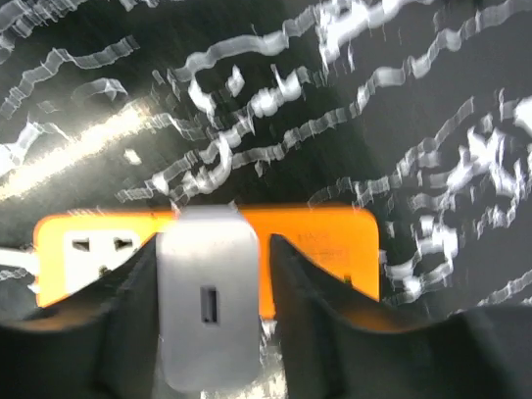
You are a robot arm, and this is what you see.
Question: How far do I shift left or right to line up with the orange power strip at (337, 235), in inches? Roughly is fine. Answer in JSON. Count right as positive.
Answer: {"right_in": 2}

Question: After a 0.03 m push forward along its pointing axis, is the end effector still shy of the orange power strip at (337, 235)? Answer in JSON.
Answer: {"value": false}

